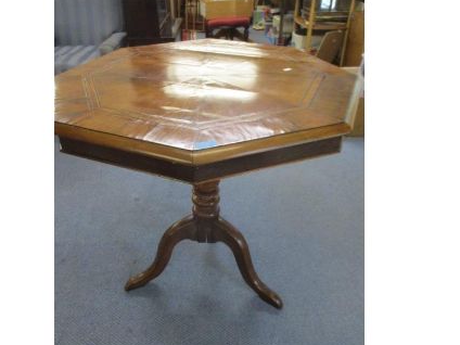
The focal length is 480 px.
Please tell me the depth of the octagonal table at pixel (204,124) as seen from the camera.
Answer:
~116.0 centimeters
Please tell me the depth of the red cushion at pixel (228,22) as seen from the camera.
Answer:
~399.0 centimeters
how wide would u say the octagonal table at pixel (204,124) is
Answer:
~76.2 centimeters
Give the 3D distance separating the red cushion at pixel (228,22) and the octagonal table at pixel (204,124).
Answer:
~307.5 centimeters
